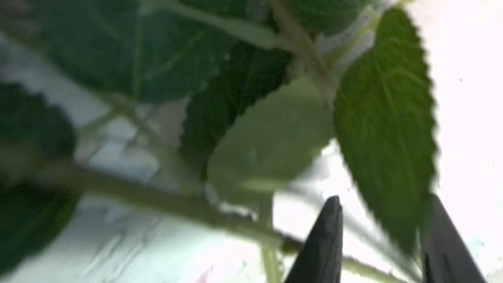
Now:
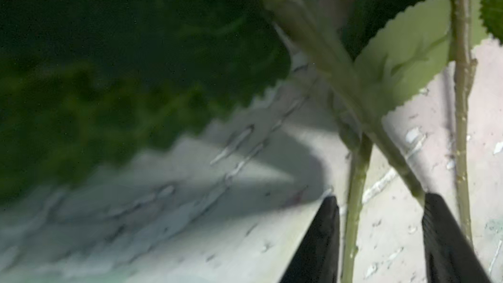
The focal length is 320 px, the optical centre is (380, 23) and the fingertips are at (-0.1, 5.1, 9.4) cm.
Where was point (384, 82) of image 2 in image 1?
[255, 171]
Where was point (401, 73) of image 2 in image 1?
[277, 155]
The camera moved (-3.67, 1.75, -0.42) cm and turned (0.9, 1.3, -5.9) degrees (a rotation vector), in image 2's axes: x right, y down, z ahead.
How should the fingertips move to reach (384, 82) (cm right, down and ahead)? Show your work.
Match in image 1: (255, 171)
Lens distortion: small
With the camera's turn undone = (255, 171) rotated by (-0.9, -1.3, 5.9) degrees = (231, 164)
Parallax in x = 231 - 384 = -153 px
Pixels from centre = 231 - 380 = -149 px
Depth = (focal length * move right - pixels from centre * move ahead) / parallax = (320 * (-3.67) - (-149) * (-0.42)) / (-153) = (-1174.4 - 62.58) / (-153) = -1236.98 / (-153) = 8.1 cm
Right of the camera = (x - centre x) * depth / focal length = (384 - 380) * 8.1 / 320 = 0.1 cm
Down from the camera = (y - centre y) * depth / focal length = (82 - 23) * 8.1 / 320 = 1.5 cm
From the fingertips = (right, down, depth) - fingertips = (0.1, 1.5, 8.1) - (-0.1, 5.1, 9.4) = (0.2, -3.6, -1.3) cm
Would the fingertips close on that exact spot? no
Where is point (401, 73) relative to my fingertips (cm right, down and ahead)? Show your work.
Match in image 1: (277, 155)
Lens distortion: small
With the camera's turn undone = (277, 155) rotated by (-0.9, -1.3, 5.9) degrees = (255, 150)
Parallax in x = 255 - 401 = -146 px
Pixels from centre = 255 - 380 = -125 px
Depth = (focal length * move right - pixels from centre * move ahead) / parallax = (320 * (-3.67) - (-125) * (-0.42)) / (-146) = (-1174.4 - 52.5) / (-146) = -1226.9 / (-146) = 8.4 cm
Right of the camera = (x - centre x) * depth / focal length = (401 - 380) * 8.4 / 320 = 0.6 cm
Down from the camera = (y - centre y) * depth / focal length = (73 - 23) * 8.4 / 320 = 1.3 cm
From the fingertips = (right, down, depth) - fingertips = (0.6, 1.3, 8.4) - (-0.1, 5.1, 9.4) = (0.7, -3.8, -1.0) cm
Would the fingertips close on that exact spot? no
